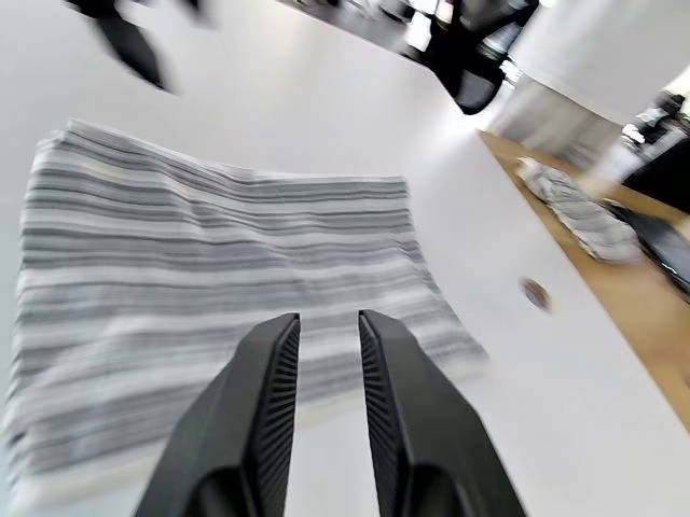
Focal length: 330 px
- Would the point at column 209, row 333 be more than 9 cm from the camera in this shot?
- Yep
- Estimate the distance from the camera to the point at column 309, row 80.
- 49.0 cm.
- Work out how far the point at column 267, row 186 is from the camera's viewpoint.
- I'd estimate 30.7 cm.
